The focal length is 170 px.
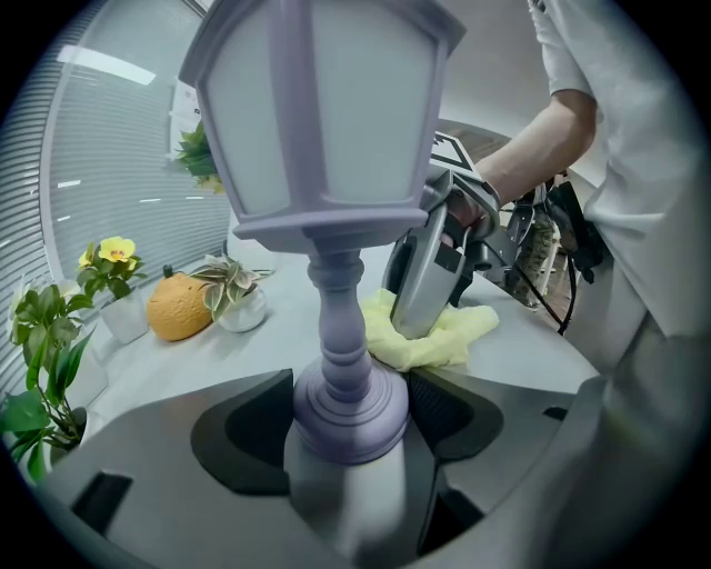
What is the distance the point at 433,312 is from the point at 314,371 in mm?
85

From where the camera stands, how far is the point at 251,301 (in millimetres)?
155

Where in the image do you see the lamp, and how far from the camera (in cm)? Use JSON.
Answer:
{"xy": [323, 133], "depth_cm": 2.6}

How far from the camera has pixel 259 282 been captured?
0.30m

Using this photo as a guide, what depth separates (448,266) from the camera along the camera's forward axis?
0.10 metres

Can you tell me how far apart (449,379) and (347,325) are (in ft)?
0.18

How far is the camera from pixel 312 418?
70mm

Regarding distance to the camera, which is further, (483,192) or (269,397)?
(483,192)

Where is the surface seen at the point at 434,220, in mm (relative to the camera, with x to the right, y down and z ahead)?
(55, -46, 106)

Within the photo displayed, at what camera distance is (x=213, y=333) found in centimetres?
15.9

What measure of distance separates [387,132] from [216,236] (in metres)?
1.12

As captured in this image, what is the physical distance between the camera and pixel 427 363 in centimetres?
9.5

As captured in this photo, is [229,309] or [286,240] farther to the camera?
[229,309]

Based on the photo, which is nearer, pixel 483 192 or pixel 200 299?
pixel 483 192

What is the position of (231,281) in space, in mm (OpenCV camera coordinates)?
(-116, -4, 135)

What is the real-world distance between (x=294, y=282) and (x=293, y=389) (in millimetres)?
228

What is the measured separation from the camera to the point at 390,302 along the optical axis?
4.45 inches

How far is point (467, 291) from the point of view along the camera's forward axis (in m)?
0.23
